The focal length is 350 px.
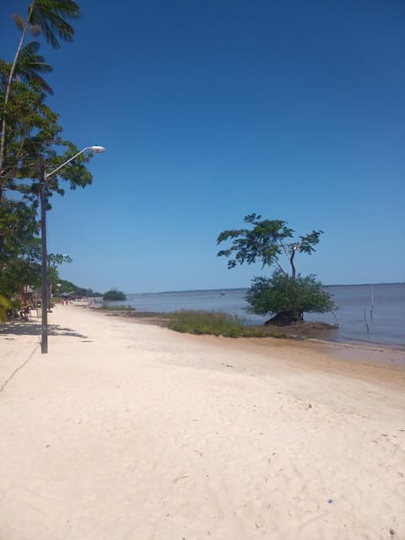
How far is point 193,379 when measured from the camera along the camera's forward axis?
7703 millimetres

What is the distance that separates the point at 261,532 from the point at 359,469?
61.2 inches

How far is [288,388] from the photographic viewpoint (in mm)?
7543

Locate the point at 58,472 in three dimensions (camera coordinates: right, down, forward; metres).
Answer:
(-1.57, 2.22, 3.79)

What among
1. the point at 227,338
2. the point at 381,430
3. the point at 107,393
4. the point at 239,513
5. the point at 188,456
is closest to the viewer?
the point at 239,513

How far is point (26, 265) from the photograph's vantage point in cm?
1483

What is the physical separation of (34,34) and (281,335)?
17.8 meters

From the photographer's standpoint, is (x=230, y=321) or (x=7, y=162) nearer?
(x=7, y=162)

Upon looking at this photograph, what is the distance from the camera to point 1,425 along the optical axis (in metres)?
4.85

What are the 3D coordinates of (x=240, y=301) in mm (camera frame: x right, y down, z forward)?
(8203, 6912, 75688)

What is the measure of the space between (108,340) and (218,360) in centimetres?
546

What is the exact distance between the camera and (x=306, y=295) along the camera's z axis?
2414cm

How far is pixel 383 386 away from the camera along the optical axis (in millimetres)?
8992

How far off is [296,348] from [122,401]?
1203 centimetres

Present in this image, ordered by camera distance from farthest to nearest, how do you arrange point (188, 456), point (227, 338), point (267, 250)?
point (267, 250) > point (227, 338) > point (188, 456)

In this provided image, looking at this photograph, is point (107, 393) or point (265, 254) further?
point (265, 254)

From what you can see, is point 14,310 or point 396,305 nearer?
point 14,310

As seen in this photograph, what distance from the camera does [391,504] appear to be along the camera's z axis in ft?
11.0

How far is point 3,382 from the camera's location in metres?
6.95

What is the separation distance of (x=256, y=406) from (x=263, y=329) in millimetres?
15356

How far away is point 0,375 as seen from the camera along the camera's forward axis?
24.4 ft

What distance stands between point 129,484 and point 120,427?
1.39 metres

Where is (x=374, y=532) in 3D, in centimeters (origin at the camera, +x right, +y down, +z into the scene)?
(149, 229, 301)
